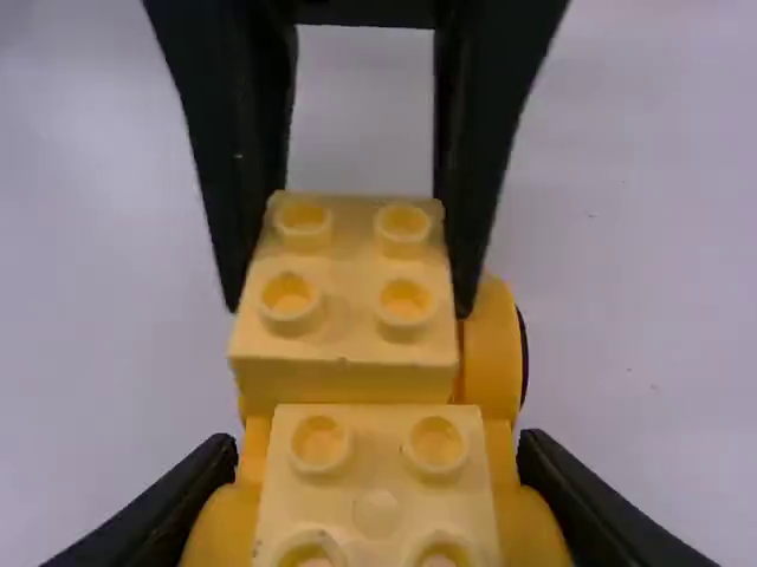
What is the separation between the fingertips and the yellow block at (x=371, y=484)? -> 3.3 cm
